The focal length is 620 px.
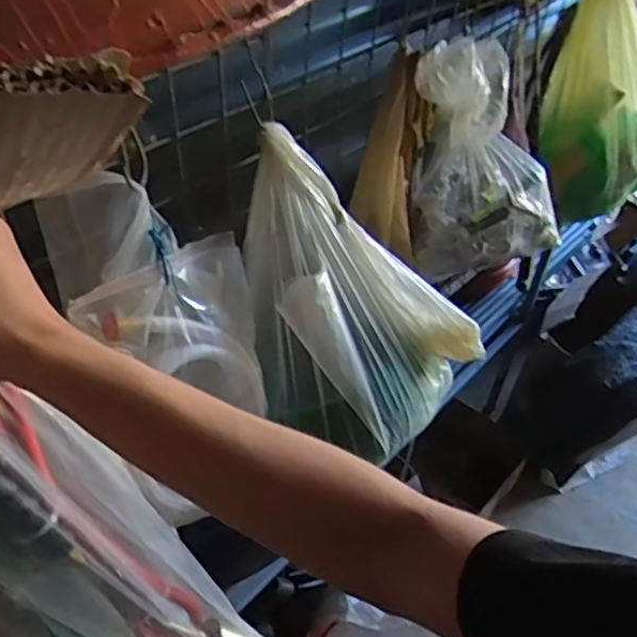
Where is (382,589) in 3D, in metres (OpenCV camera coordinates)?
(0.039, 0.163, 0.367)

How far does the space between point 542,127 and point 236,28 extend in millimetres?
830

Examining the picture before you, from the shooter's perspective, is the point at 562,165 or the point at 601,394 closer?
the point at 562,165

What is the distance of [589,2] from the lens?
0.989 meters

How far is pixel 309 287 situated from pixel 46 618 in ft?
1.169

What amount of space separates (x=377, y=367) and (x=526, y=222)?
1.122 ft

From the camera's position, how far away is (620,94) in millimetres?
1020

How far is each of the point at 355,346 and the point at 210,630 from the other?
0.313 metres

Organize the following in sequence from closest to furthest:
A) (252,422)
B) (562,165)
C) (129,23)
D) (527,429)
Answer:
(129,23), (252,422), (562,165), (527,429)

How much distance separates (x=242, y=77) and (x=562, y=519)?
1739 mm

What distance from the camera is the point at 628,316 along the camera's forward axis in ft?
5.635

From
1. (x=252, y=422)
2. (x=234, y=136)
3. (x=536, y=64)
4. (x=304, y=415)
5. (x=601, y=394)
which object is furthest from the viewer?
(x=601, y=394)

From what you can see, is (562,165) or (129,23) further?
(562,165)

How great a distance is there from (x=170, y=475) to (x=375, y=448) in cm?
30.3

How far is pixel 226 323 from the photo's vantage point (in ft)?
1.867

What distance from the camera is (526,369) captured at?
169.9cm

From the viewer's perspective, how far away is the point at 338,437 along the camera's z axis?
0.619 m

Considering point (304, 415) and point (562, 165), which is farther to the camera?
point (562, 165)

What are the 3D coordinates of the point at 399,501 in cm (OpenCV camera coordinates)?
(4.9, 11.1, 37.2)

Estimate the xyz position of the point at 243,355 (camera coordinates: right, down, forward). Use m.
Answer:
(-0.070, 0.036, 0.586)

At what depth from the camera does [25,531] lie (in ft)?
1.406

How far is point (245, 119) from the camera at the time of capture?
1.798ft

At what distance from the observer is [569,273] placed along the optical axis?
2.264 metres
